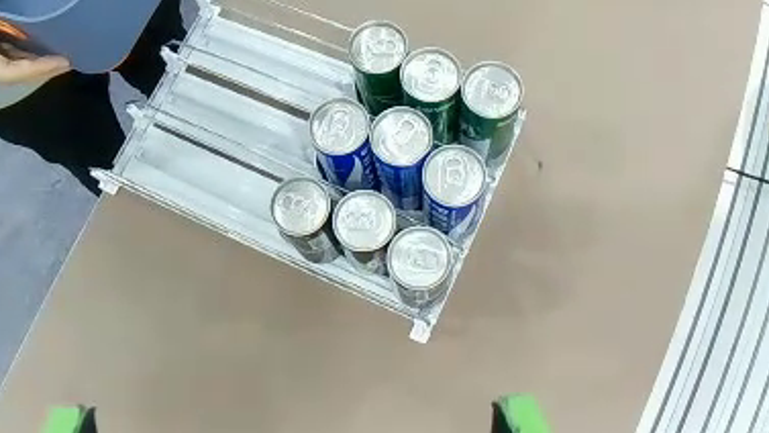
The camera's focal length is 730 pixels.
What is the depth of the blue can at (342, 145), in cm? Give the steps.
True span ≈ 4.3 cm
Endpoints: (315, 149), (367, 142)
Span in the image = sqrt((367 - 315)^2 + (149 - 142)^2) = 52 px
Depth = focal length * true span / span in the image = 730 * 4.3 / 52 = 60.4 cm
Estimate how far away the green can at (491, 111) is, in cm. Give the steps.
True span ≈ 4.7 cm
Endpoints: (459, 109), (516, 114)
Span in the image = sqrt((516 - 459)^2 + (114 - 109)^2) = 57 px
Depth = focal length * true span / span in the image = 730 * 4.7 / 57 = 60.2 cm
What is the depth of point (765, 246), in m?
0.764
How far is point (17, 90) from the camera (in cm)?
81.4
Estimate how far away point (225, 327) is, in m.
0.710
